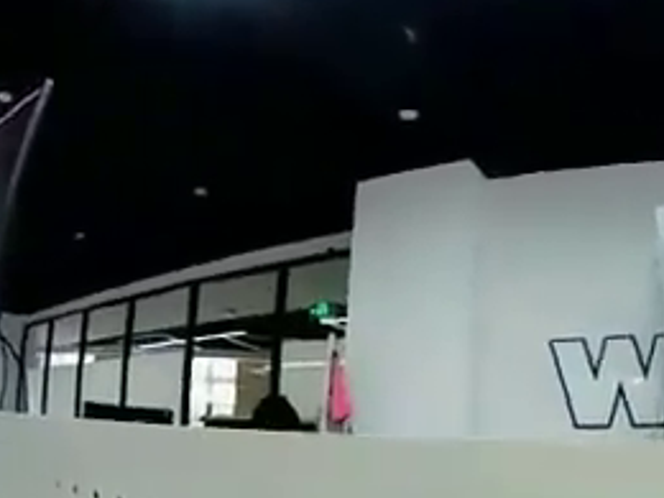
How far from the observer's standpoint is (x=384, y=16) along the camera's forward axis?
7.122 feet

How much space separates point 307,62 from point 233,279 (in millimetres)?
2371

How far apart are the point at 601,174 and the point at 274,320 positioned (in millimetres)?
2544

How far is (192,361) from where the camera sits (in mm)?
4455

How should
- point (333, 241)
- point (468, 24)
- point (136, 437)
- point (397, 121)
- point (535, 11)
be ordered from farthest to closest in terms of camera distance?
point (333, 241) → point (397, 121) → point (468, 24) → point (535, 11) → point (136, 437)

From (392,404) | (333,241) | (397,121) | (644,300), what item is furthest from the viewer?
(333,241)

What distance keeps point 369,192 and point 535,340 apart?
1280 millimetres

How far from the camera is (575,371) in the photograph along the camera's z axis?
235.1 centimetres

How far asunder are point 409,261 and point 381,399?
0.736 m

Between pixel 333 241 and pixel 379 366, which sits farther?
pixel 333 241

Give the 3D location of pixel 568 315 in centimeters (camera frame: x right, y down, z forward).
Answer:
(115.7, 30.4, 246.6)

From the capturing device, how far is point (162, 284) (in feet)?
16.079

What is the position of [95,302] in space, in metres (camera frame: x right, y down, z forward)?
(-2.537, 0.436, 5.381)

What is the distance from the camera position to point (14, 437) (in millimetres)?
325

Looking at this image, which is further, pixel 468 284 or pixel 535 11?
pixel 468 284

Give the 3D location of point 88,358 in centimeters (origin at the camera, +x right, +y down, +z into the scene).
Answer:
(-266.5, 101.3, 533.2)

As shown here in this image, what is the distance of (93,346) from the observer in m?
5.337

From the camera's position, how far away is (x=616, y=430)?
2144mm

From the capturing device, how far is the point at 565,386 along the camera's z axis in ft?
7.725

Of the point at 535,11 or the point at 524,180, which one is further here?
the point at 524,180

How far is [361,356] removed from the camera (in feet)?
9.200

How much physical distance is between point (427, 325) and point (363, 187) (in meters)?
0.966

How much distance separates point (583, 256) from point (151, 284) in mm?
3889
